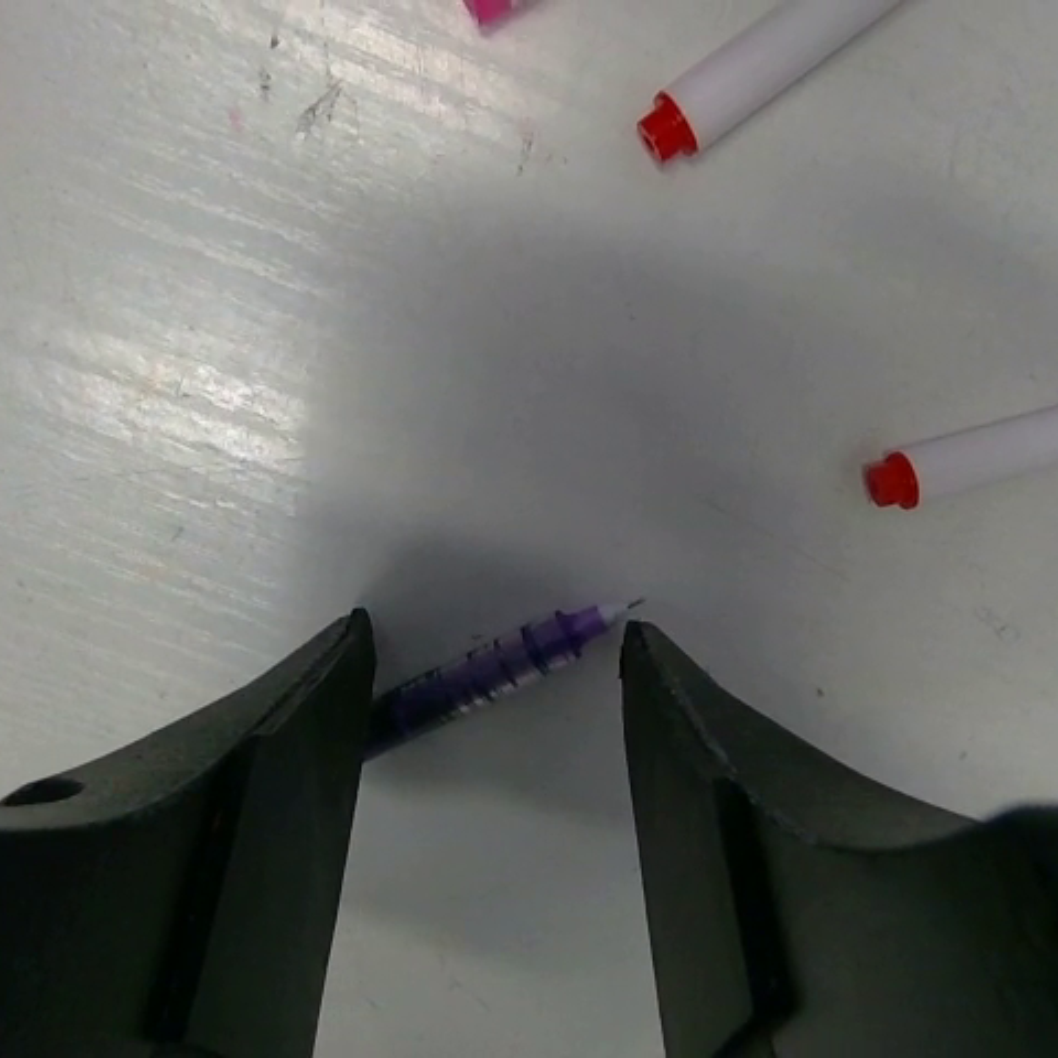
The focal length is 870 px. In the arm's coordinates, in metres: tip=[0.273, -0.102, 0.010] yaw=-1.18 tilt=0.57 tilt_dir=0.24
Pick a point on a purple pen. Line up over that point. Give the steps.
Purple pen: at (523, 655)
Where the gripper would land: (497, 627)
Error right in the picture ≈ 0.004 m
Error up in the picture ≈ -0.005 m
Picture right, in the arm's axes = (cos(yaw), sin(yaw)) = (cos(-1.18), sin(-1.18)) = (0.381, -0.925)
Picture up, in the arm's axes = (-sin(yaw), cos(yaw)) = (0.925, 0.381)
Move = error right · picture right + error up · picture up = 0.004 · (0.381, -0.925) + (-0.005) · (0.925, 0.381) = (-0.003, -0.006) m
Target = tip + move = (0.273, -0.102) + (-0.003, -0.006) = (0.270, -0.108) m
Distance to move = √((-0.003)² + (-0.006)²) = 0.007 m
Lined up before the move (within 0.02 m)? 0.007 < 0.02, so yes
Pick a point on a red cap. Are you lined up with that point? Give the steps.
Red cap: at (664, 131)
Where the gripper would land: (497, 627)
Error right in the picture ≈ 0.023 m
Error up in the picture ≈ 0.080 m
Picture right, in the arm's axes = (cos(yaw), sin(yaw)) = (cos(-1.18), sin(-1.18)) = (0.381, -0.925)
Picture up, in the arm's axes = (-sin(yaw), cos(yaw)) = (0.925, 0.381)
Move = error right · picture right + error up · picture up = 0.023 · (0.381, -0.925) + 0.080 · (0.925, 0.381) = (0.083, 0.009) m
Target = tip + move = (0.273, -0.102) + (0.083, 0.009) = (0.356, -0.093) m
Distance to move = √(0.083² + 0.009²) = 0.083 m
Lined up (within 0.02 m)? 0.083 ≥ 0.02, so no
